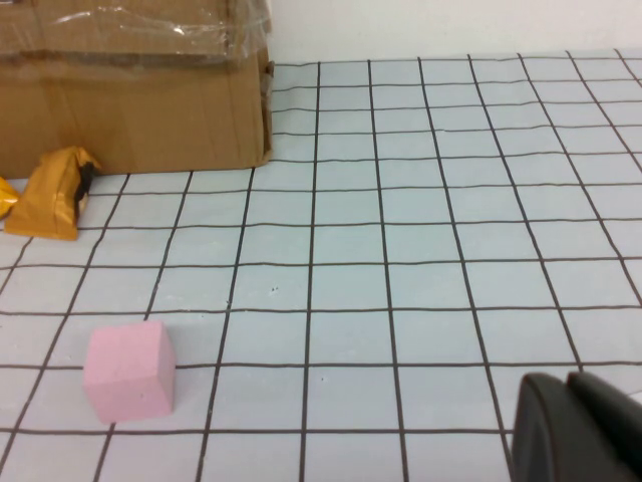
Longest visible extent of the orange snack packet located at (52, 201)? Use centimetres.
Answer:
6.6 centimetres
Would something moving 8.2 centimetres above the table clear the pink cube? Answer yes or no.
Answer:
yes
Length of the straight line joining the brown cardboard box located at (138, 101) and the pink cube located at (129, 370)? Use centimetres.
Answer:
21.0 centimetres
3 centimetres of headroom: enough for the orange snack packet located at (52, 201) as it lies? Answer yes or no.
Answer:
no
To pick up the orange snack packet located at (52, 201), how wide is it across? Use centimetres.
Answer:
4.3 centimetres
